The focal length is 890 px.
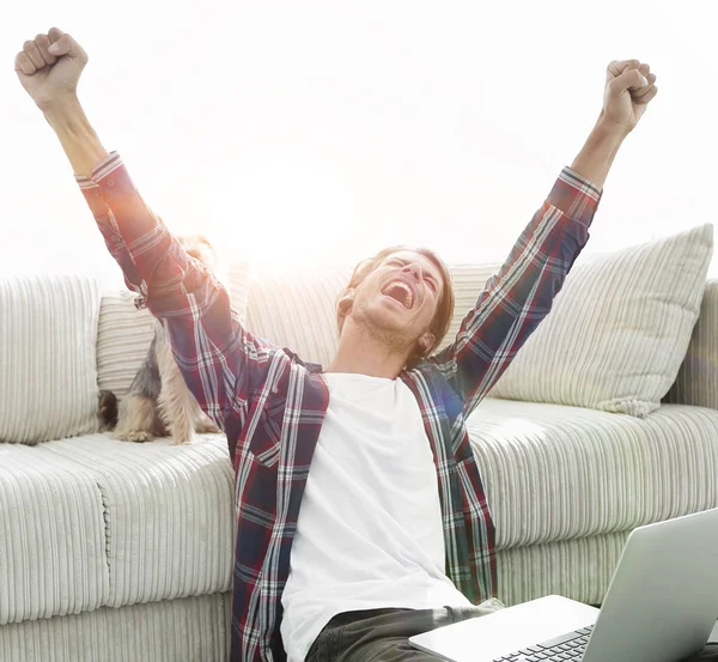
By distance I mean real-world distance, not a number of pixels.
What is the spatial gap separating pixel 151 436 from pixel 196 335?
528 mm

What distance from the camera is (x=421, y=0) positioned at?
2984 mm

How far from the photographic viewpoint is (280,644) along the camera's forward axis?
1.37 metres

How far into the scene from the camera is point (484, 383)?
5.31 feet

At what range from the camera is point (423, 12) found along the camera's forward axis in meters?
2.99

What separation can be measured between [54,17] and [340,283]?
1087 millimetres

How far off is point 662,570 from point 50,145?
2052 millimetres

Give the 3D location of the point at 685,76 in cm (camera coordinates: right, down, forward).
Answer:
(117, -92, 321)

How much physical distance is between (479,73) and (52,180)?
1477 mm

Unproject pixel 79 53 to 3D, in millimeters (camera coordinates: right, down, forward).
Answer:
(-403, -400, 1284)

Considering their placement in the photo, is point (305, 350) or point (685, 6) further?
point (685, 6)

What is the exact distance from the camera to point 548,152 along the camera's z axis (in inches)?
125

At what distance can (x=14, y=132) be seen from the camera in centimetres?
242

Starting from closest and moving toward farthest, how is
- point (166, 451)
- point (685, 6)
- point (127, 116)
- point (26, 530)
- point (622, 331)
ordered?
point (26, 530) → point (166, 451) → point (622, 331) → point (127, 116) → point (685, 6)

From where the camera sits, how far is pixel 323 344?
2.25 metres

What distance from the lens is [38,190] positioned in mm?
2453

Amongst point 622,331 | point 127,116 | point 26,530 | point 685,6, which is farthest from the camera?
point 685,6

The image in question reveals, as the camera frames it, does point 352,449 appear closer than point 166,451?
Yes

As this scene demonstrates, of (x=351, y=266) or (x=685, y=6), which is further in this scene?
(x=685, y=6)

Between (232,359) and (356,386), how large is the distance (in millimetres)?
215

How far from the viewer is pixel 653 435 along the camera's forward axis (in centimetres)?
197

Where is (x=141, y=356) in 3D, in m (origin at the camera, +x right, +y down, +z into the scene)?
(-0.51, 0.06, 2.10)

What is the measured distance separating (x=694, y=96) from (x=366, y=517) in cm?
249
